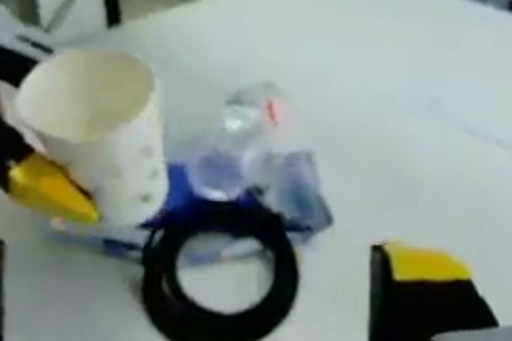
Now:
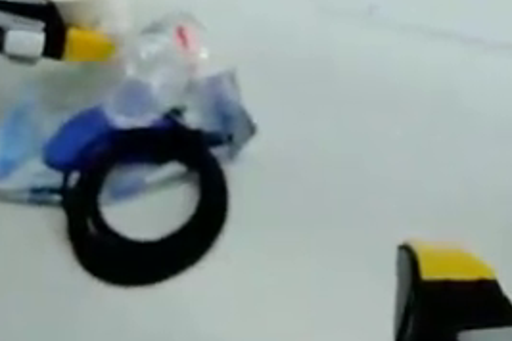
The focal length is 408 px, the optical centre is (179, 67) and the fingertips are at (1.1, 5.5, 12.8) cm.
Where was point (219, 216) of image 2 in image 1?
[288, 298]
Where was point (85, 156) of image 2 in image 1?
[168, 219]
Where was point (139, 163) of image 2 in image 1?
[217, 234]
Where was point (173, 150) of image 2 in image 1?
[252, 228]
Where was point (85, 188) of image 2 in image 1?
[164, 250]
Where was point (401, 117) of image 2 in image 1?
[453, 222]
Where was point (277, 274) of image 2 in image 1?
out of view
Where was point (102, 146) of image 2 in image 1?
[187, 213]
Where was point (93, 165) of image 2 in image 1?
[175, 230]
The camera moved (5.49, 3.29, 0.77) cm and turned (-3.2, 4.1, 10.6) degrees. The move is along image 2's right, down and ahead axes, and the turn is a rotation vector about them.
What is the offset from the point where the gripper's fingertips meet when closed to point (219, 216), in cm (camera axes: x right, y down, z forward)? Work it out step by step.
Same point in image 1: (288, 298)
Lens distortion: too large to triangulate
Depth by eye ≈ 22.7 cm
Right of the camera ≈ 2.4 cm
Down from the camera ≈ 8.8 cm
From the fingertips = (right, down, depth) − fingertips = (2.4, 8.8, 22.7) − (1.1, 5.5, 12.8) = (1.3, 3.3, 9.9) cm
Between the fingers? no
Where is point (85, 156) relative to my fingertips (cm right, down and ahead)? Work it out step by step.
Same point in image 1: (168, 219)
Lens distortion: small
With the camera's turn undone = (168, 219) rotated by (3.2, -4.1, -10.6) degrees = (165, 196)
Parallax in x = 165 − 85 = 80 px
Pixels from centre = 165 − 179 = -14 px
Depth = (focal length × move right − pixels from centre × move ahead) / parallax = (408 × 5.49 − (-14) × 0.77) / 80 = (2239.92 − (-10.78)) / 80 = 2250.7 / 80 = 28.1 cm
Right of the camera ≈ -6.7 cm
Down from the camera ≈ 6.4 cm
From the fingertips = (right, down, depth) − fingertips = (-6.7, 6.4, 28.1) − (1.1, 5.5, 12.8) = (-7.8, 0.9, 15.3) cm
Between the fingers? no
